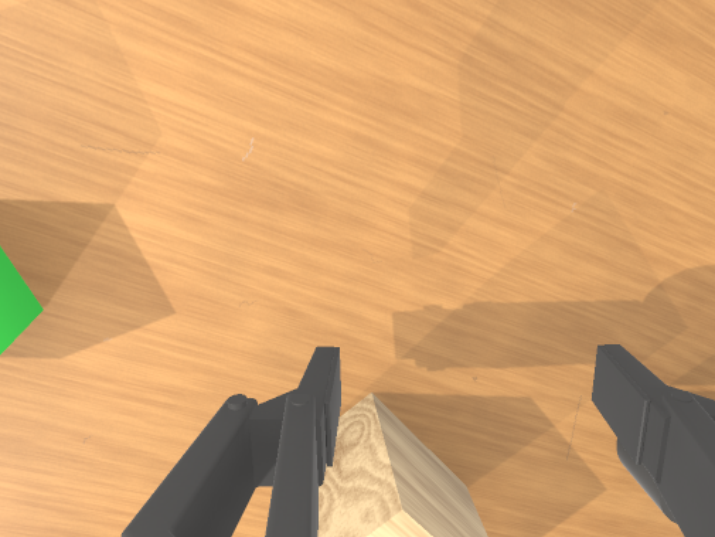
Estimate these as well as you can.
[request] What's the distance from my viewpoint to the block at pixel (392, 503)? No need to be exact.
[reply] 15 centimeters.
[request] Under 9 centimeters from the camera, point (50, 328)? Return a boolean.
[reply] False
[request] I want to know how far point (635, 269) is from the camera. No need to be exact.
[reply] 20 centimeters.
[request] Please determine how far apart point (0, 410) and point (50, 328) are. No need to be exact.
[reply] 4 centimeters.
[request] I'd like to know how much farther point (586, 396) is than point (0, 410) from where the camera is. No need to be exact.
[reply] 3 centimeters.
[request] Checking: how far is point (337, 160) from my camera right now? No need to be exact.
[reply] 17 centimeters.
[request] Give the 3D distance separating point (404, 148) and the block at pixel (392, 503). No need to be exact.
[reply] 11 centimeters.
